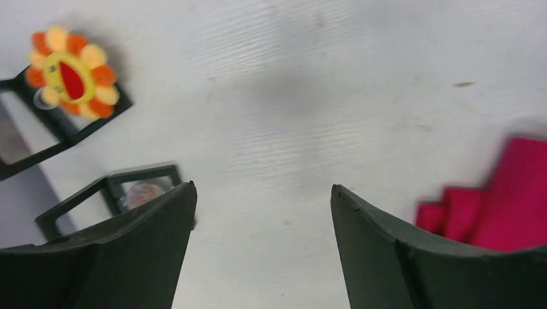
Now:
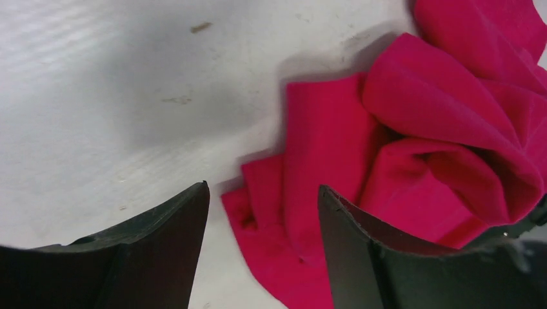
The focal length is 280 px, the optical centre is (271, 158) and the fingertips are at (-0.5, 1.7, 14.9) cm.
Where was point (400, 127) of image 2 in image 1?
out of view
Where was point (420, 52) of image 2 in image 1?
out of view
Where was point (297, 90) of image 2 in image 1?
[518, 143]
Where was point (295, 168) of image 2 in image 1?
[499, 202]
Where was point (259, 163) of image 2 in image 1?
[461, 191]
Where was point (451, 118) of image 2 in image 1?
out of view
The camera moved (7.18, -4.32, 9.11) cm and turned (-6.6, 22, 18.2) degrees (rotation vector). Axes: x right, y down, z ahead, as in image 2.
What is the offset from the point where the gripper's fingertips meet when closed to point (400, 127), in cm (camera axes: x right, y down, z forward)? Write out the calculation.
Same point in image 1: out of view, so can't triangulate
Depth ~ 17.8 cm
Right of the camera = (x - centre x) * depth / focal length = (400 - 271) * 17.8 / 280 = 8.2 cm
Down from the camera = (y - centre y) * depth / focal length = (127 - 158) * 17.8 / 280 = -2.0 cm
Offset = (right, down, depth) - fingertips = (8.2, -2.0, 17.8) - (-0.5, 1.7, 14.9) = (8.7, -3.7, 2.9) cm
Would closing now pinch that exact spot? no
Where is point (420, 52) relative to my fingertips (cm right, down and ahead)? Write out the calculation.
Same point in image 1: out of view, so can't triangulate
Depth ~ 18.1 cm
Right of the camera = (x - centre x) * depth / focal length = (420 - 271) * 18.1 / 280 = 9.6 cm
Down from the camera = (y - centre y) * depth / focal length = (52 - 158) * 18.1 / 280 = -6.9 cm
Offset = (right, down, depth) - fingertips = (9.6, -6.9, 18.1) - (-0.5, 1.7, 14.9) = (10.1, -8.6, 3.2) cm
Would closing now pinch that exact spot? no
